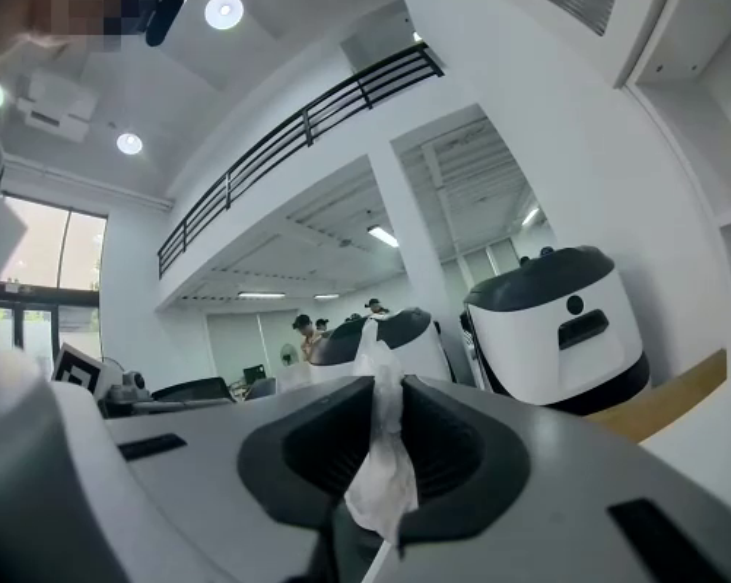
Query: The point at <482, 273> closer than 1000cm to the lens?
(a) Yes
(b) No
Result: a
Query: What's the camera's distance to the point at <546, 292>?
(a) 27cm
(b) 49cm
Result: b
Query: What's the spatial distance between the point at <229, 111> and the point at <563, 222>?
(a) 503cm
(b) 118cm
(c) 244cm
Result: a
Query: depth from camera for the point at <320, 126>
(a) 109cm
(b) 212cm
(c) 413cm
Result: b
